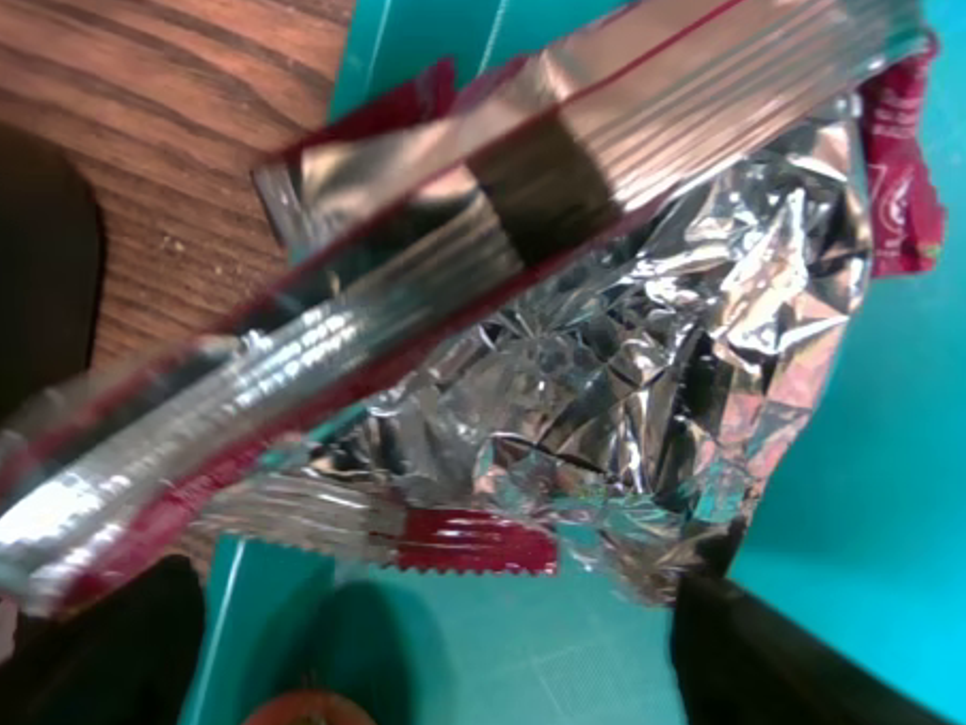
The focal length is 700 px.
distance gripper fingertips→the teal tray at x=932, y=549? About 76 mm.
